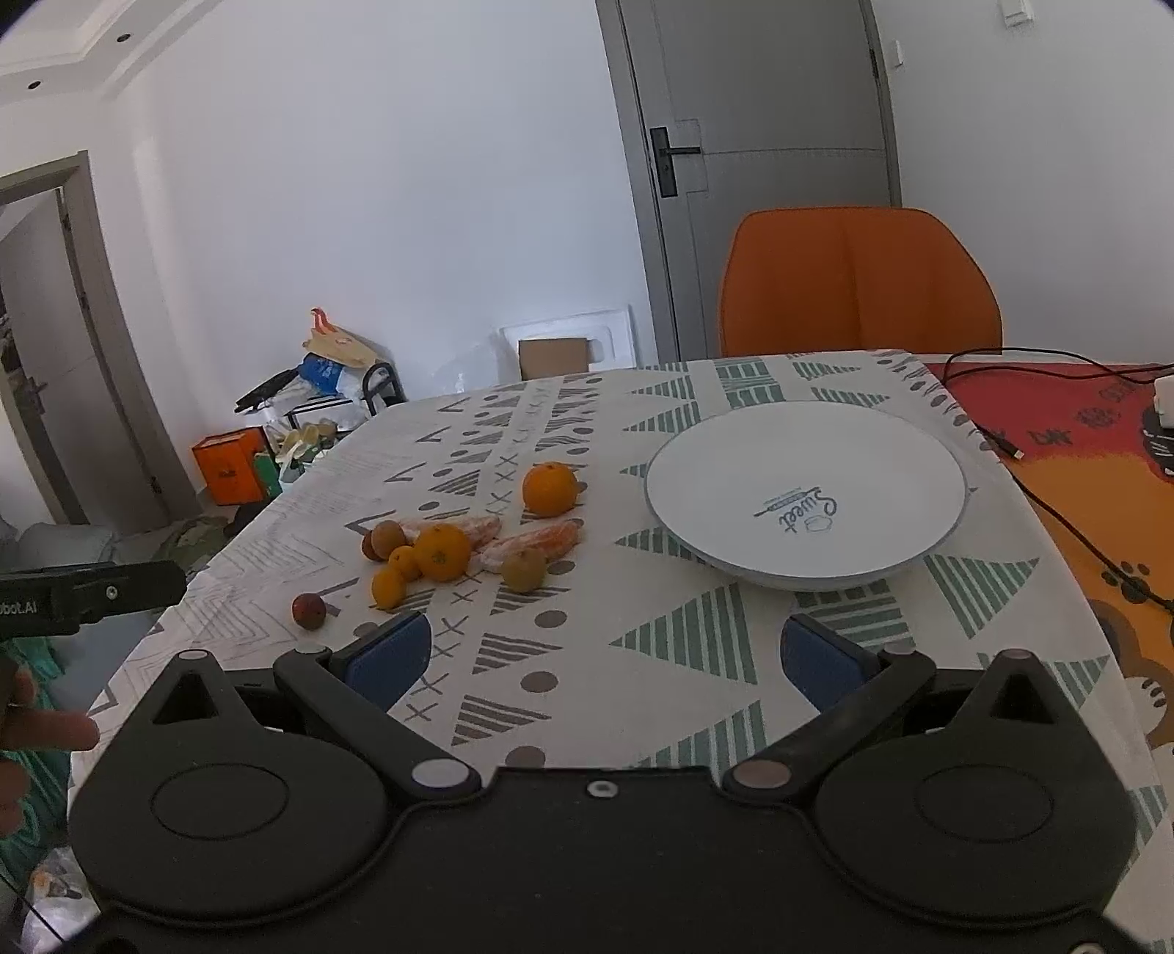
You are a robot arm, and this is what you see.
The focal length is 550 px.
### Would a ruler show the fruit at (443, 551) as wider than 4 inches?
No.

